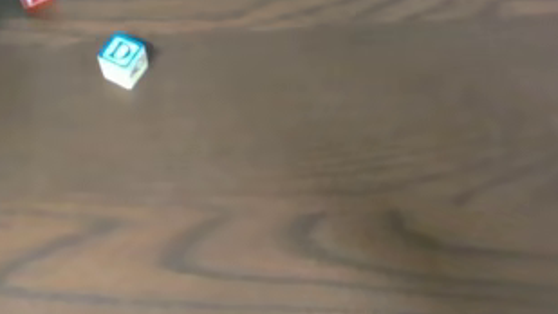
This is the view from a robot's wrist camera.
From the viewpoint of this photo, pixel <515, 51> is 0.544 m away.
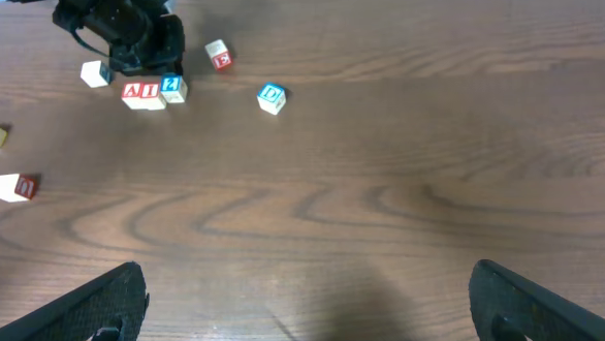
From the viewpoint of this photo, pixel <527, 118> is 0.476 m away.
